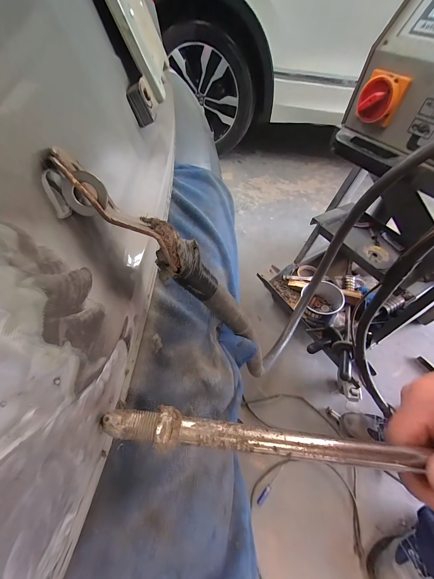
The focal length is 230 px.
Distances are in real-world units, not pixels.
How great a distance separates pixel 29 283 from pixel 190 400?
0.136 m

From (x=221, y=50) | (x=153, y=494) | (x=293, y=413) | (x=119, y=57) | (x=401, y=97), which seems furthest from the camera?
(x=221, y=50)

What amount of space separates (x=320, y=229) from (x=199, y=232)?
54.6 centimetres

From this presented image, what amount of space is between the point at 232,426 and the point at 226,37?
190.0cm

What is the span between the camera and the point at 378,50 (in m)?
0.424

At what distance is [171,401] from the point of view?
179 mm

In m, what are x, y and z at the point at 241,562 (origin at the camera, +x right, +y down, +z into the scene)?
(0.017, 0.188, 0.160)

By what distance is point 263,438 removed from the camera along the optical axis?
0.137 metres

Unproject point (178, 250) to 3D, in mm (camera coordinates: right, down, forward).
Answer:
(-25, -25, 153)

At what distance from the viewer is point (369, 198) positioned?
0.430 m

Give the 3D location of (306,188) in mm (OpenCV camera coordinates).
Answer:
(610, -692, 1590)

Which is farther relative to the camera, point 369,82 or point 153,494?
point 369,82

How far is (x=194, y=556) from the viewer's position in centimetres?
14.4

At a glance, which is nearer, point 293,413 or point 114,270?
point 114,270

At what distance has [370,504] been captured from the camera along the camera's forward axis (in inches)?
25.41

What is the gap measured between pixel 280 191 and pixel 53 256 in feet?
5.415

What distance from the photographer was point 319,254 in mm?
969

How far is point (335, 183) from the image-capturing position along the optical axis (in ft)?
5.364

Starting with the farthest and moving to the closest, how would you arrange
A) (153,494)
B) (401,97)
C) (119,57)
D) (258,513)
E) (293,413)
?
(293,413) > (258,513) > (401,97) > (119,57) > (153,494)

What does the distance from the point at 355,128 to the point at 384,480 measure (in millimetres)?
935

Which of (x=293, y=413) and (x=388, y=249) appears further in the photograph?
(x=293, y=413)

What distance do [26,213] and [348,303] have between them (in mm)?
923

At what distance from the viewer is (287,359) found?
2.891 feet
